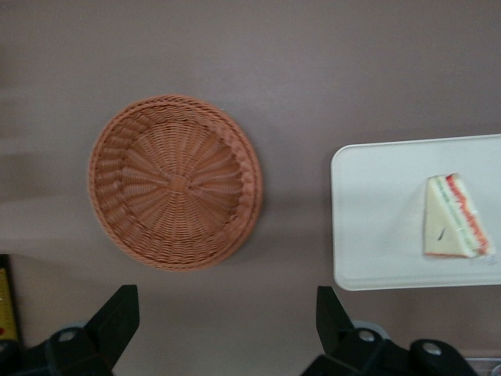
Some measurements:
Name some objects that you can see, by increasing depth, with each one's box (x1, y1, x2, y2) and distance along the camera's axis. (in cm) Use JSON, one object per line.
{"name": "white tray", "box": [331, 135, 501, 290], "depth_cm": 52.9}
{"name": "brown wicker basket", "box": [88, 96, 262, 271], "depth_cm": 53.7}

